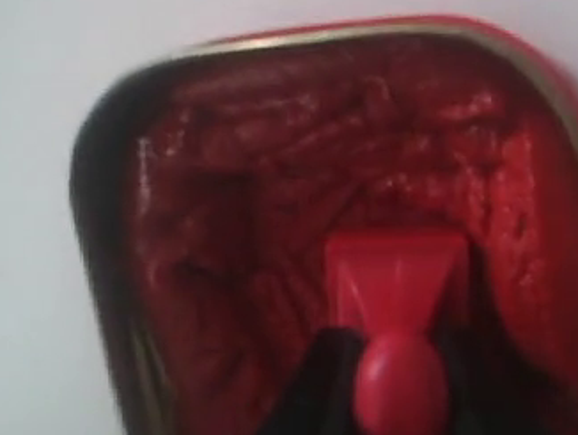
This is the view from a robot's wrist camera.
From this vantage point, how far off is the surface at (x=126, y=238)? Use centimetres. Reply in plain English. Answer: Approximately 13.6 centimeters.
closer one? the surface at (x=403, y=398) / the surface at (x=199, y=327)
Reply in plain English. Answer: The surface at (x=403, y=398) is nearer the lens.
Is the surface at (x=45, y=233) nearer to the point the photo was taken from than the surface at (x=233, y=126)? Answer: no
Would you say the surface at (x=561, y=13) sits under 7 centimeters away from the camera? Answer: no
